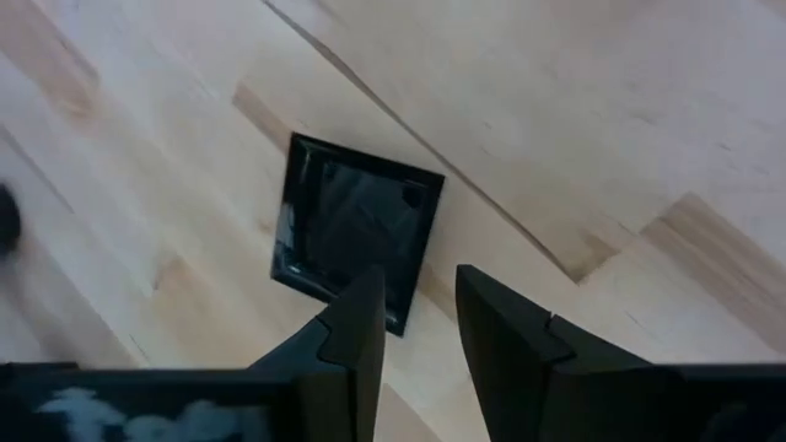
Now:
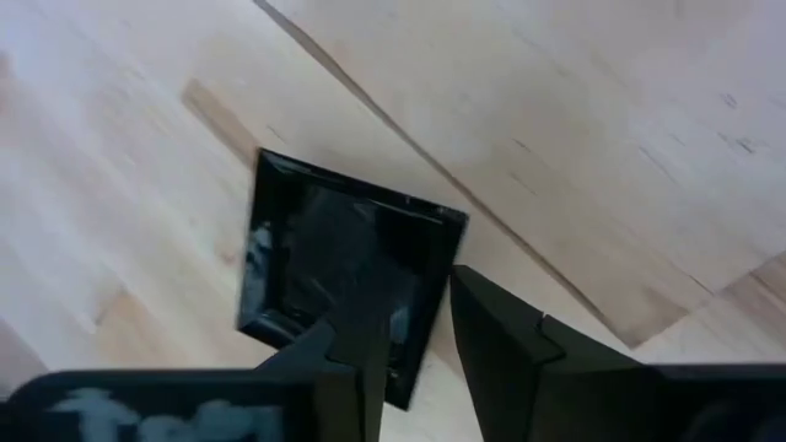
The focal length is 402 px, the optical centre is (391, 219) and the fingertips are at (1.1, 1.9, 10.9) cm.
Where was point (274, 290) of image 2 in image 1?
[300, 250]
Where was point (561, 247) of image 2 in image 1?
[517, 200]
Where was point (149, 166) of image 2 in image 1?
[204, 156]
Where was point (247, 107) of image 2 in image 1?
[282, 105]
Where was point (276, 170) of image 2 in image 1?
[306, 150]
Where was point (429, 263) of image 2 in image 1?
[418, 219]
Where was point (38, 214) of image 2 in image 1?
[113, 199]
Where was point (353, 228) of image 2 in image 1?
[361, 194]
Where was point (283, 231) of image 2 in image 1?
[308, 200]
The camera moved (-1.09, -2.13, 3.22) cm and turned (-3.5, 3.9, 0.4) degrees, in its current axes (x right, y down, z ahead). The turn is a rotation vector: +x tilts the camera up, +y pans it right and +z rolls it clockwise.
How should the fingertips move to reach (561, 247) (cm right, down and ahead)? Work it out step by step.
In image 1: (517, 200)
Lens distortion: small
Corrected for the turn = (517, 200) rotated by (3.5, -3.9, -0.4) degrees = (488, 175)
Shift in x = 488 − 561 = -73 px
Pixels from centre = 488 − 391 = 97 px
Depth = (focal length × move right − pixels from centre × move ahead) ÷ shift = (402 × (-1.09) − 97 × 3.22) ÷ (-73) = (-438.18 − 312.34) ÷ (-73) = -750.52 ÷ (-73) = 10.3 cm
Right of the camera = (x − centre x) × depth ÷ focal length = (561 − 391) × 10.3 ÷ 402 = 4.4 cm
Down from the camera = (y − centre y) × depth ÷ focal length = (247 − 219) × 10.3 ÷ 402 = 0.7 cm
Offset = (right, down, depth) − fingertips = (4.4, 0.7, 10.3) − (1.1, 1.9, 10.9) = (3.3, -1.2, -0.6) cm
If I closed now, would that point be between the fingertips? maybe
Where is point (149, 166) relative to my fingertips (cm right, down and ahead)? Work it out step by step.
In image 1: (204, 156)
Lens distortion: small
Corrected for the turn = (204, 156) rotated by (3.5, -3.9, -0.4) degrees = (167, 129)
Shift in y = 129 − 166 = -37 px
Pixels from centre = 129 − 219 = -90 px
Depth = (focal length × move down − pixels from centre × move ahead) ÷ shift = (402 × (-2.13) − (-90) × 3.22) ÷ (-37) = (-856.26 − (-289.8)) ÷ (-37) = -566.46 ÷ (-37) = 15.3 cm
Right of the camera = (x − centre x) × depth ÷ focal length = (149 − 391) × 15.3 ÷ 402 = -9.2 cm
Down from the camera = (y − centre y) × depth ÷ focal length = (166 − 219) × 15.3 ÷ 402 = -2.0 cm
Offset = (right, down, depth) − fingertips = (-9.2, -2.0, 15.3) − (1.1, 1.9, 10.9) = (-10.3, -3.9, 4.4) cm
If I closed now, would that point be between the fingertips? no
